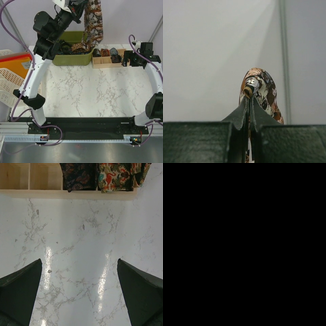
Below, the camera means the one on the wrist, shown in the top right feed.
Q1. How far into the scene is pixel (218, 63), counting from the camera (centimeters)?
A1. 57.6 centimeters

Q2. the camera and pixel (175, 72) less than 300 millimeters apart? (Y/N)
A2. N

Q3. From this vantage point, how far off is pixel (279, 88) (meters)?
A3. 0.826 meters

